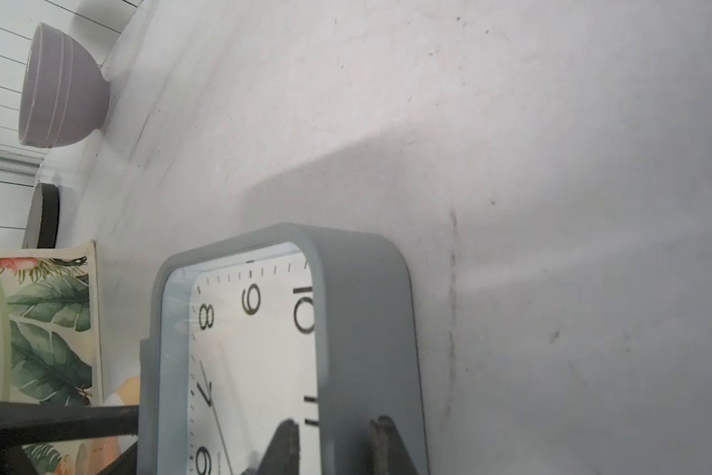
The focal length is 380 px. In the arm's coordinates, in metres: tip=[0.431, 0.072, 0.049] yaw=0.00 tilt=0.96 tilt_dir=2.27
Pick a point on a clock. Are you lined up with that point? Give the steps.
Clock: at (255, 330)
Where the gripper would land if lowered vertically: (340, 438)
Offset right in the picture ≈ -0.042 m
Offset up in the picture ≈ 0.023 m
Picture right, in the arm's axes = (cos(yaw), sin(yaw)) = (cos(0.00), sin(0.00)) = (1.000, 0.000)
Picture up, in the arm's axes = (-sin(yaw), cos(yaw)) = (0.000, 1.000)
Move = offset right · picture right + offset up · picture up = -0.042 · (1.000, 0.000) + 0.023 · (0.000, 1.000) = (-0.042, 0.023) m
Target = tip + move = (0.431, 0.072) + (-0.042, 0.023) = (0.389, 0.095) m
Distance to move = √((-0.042)² + 0.023²) = 0.048 m
Lined up (within 0.02 m)? 0.048 ≥ 0.02, so no
